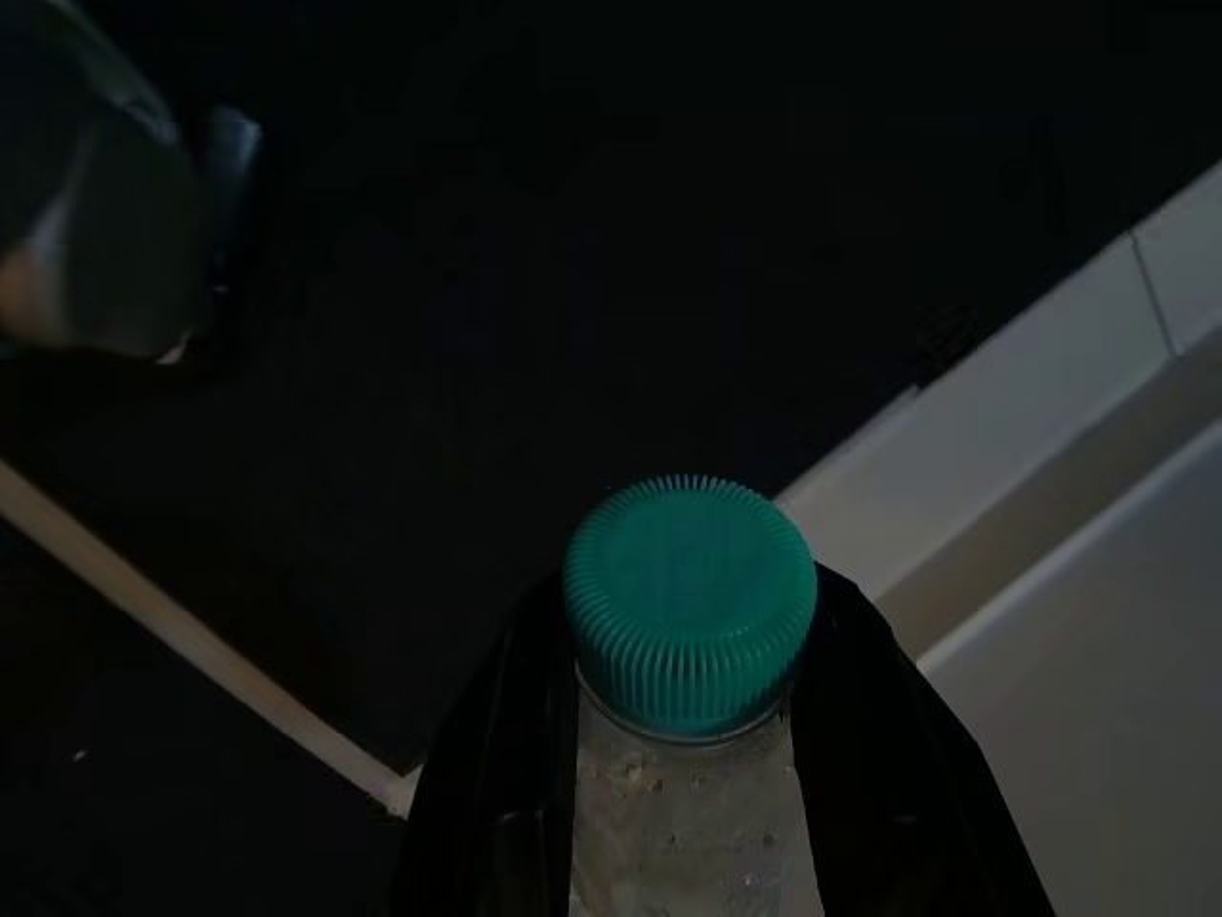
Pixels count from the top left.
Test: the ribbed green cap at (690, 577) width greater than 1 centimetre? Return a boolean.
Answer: True
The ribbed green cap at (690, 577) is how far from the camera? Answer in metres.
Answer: 0.086 metres.
